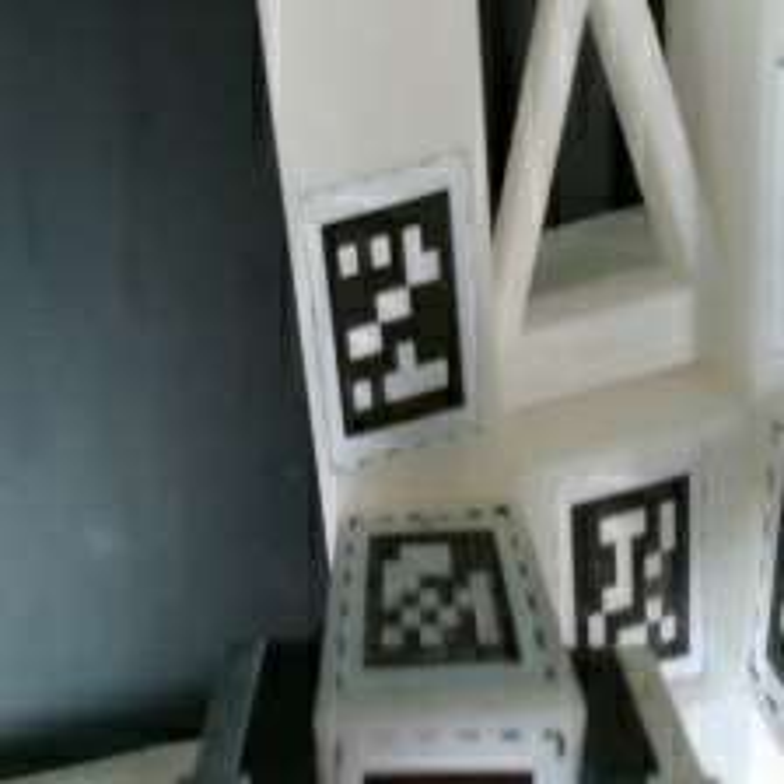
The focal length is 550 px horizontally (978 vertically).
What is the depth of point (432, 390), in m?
0.089
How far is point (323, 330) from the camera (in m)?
0.087
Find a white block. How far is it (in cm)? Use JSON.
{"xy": [446, 656], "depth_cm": 6.5}
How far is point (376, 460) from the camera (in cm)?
9.1
